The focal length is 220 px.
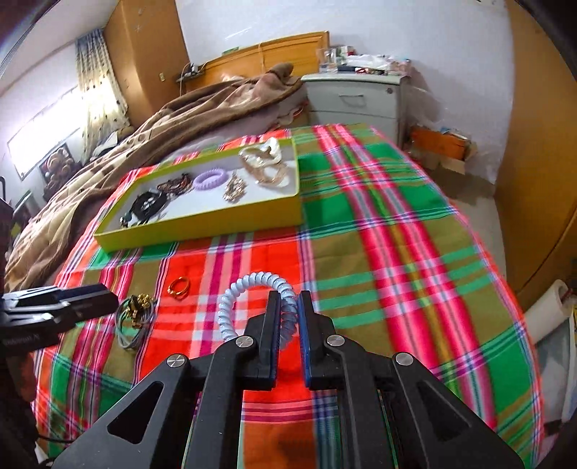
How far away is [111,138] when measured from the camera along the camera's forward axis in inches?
63.29

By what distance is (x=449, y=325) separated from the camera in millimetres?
113

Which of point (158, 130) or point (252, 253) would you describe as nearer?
point (252, 253)

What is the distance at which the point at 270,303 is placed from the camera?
0.347 ft

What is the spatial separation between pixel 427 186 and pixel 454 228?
7.0 centimetres

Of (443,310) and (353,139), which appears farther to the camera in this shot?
(353,139)

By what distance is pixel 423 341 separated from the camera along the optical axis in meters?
0.112

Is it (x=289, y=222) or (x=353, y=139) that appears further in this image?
(x=353, y=139)

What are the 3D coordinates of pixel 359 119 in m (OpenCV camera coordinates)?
(0.283, -0.484, 0.744)

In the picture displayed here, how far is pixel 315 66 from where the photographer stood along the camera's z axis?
94.8 centimetres

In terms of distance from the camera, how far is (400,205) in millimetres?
200

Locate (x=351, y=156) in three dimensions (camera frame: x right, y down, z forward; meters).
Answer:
(0.089, -0.118, 0.282)

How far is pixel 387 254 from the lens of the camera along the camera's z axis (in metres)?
0.165

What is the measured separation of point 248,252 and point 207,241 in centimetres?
5.0

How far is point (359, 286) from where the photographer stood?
152mm

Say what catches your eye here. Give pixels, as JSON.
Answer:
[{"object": "pale blue coil hair tie", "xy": [248, 303]}]

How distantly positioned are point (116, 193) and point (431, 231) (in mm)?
567

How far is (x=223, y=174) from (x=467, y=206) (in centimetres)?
116.7
